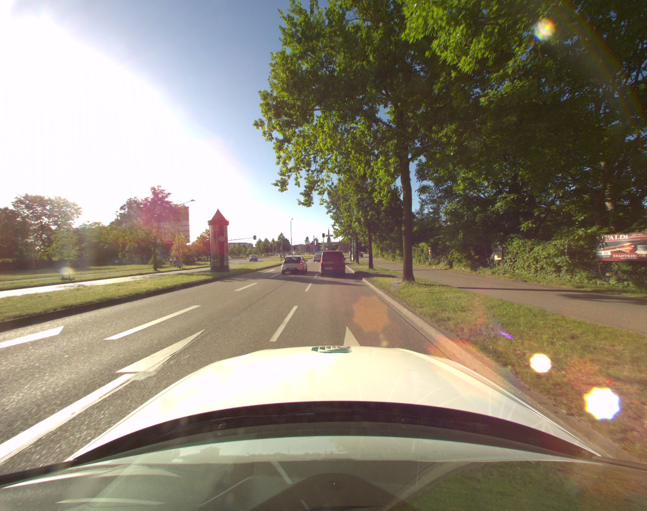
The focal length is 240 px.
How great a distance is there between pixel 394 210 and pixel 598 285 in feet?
39.0

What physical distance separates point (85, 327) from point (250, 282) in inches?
344

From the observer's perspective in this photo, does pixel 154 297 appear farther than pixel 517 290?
Yes

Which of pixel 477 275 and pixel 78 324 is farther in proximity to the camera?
pixel 477 275

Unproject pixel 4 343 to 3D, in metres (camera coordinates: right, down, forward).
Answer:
(-5.87, 1.60, 4.39)

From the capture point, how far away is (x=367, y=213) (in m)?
18.4

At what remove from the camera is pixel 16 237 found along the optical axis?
59.9 meters

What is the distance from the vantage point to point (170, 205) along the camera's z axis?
32.2 metres

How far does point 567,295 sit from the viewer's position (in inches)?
277

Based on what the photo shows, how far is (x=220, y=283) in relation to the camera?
13.6m

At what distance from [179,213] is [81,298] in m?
28.1

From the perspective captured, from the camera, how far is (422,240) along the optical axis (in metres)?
26.0

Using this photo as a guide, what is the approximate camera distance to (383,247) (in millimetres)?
39585

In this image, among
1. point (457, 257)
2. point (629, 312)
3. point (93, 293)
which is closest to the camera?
point (629, 312)

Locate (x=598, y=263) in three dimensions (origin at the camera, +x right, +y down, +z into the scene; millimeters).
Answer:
(9840, 343, 8806)

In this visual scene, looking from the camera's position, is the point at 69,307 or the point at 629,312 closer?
the point at 629,312

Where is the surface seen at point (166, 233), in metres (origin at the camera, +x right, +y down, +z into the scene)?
(-22.21, -2.82, 33.27)

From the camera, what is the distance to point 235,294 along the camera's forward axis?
9.71 meters

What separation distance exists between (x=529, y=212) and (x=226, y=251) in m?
20.6

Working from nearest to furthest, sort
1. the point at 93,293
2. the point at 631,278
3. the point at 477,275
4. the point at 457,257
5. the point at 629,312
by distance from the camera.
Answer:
the point at 629,312 → the point at 631,278 → the point at 93,293 → the point at 477,275 → the point at 457,257

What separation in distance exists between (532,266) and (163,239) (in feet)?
123

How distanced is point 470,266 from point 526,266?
3.58 metres

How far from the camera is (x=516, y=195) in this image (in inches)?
530
